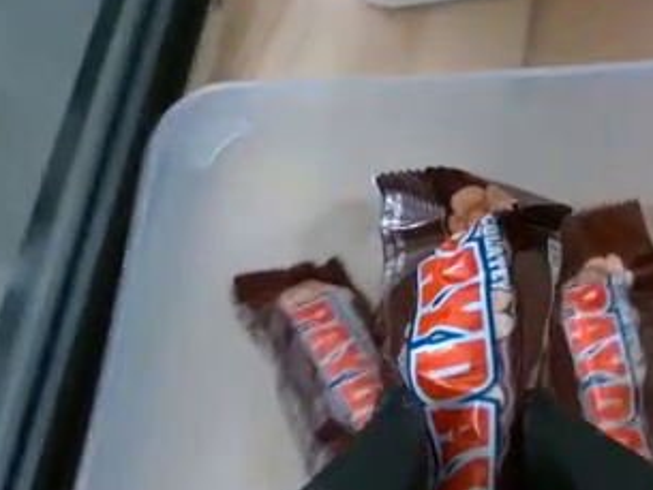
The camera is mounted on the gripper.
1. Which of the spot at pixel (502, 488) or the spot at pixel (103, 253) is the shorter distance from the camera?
spot at pixel (502, 488)
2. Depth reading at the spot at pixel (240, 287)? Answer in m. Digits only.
0.211
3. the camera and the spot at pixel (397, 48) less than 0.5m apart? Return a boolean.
True
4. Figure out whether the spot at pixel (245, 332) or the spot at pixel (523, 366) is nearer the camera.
spot at pixel (523, 366)
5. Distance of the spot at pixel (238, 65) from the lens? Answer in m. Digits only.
0.279
